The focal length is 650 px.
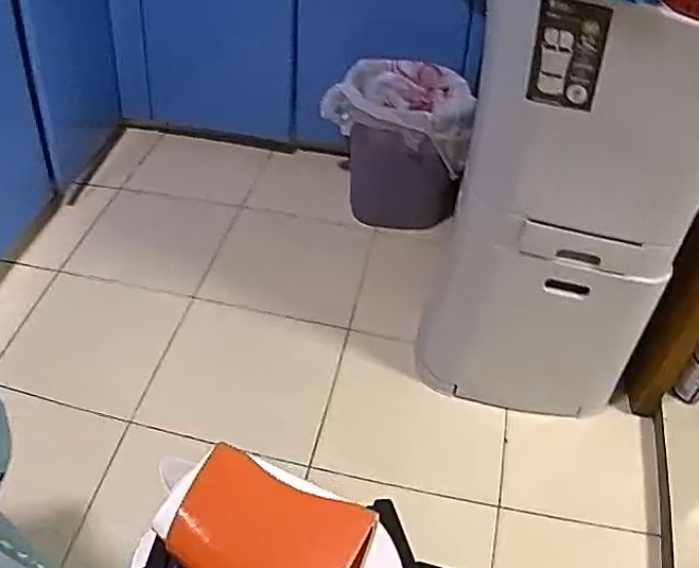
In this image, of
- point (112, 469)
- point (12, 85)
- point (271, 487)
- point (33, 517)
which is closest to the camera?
point (271, 487)

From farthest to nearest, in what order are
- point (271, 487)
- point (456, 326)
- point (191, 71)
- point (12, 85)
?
point (191, 71)
point (12, 85)
point (456, 326)
point (271, 487)

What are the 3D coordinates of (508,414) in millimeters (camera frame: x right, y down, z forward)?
(273, 216, 1072)

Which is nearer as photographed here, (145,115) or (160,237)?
(160,237)

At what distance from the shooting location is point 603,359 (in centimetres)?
98.4

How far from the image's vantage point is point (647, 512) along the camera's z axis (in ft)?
3.100

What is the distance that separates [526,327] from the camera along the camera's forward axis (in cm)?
96.5

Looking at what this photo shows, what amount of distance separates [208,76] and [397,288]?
2.290ft

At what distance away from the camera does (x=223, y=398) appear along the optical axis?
3.422 feet

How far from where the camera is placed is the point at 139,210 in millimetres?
1392

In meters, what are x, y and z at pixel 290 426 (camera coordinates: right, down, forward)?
(-0.093, 0.225, 1.016)

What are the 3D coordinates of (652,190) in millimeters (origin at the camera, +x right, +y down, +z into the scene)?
(394, -127, 776)

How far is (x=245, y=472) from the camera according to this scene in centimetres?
9.4

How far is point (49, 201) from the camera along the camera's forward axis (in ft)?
4.409

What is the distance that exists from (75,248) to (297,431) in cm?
64.3

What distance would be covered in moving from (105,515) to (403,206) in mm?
852

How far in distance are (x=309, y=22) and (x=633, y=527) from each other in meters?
1.177

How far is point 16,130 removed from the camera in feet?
3.785

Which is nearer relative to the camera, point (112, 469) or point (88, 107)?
point (112, 469)

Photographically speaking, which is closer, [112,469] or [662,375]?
[112,469]

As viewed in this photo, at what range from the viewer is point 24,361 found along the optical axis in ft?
3.459

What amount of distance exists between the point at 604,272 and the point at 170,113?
115.5cm

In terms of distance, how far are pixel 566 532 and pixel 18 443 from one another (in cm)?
88.3
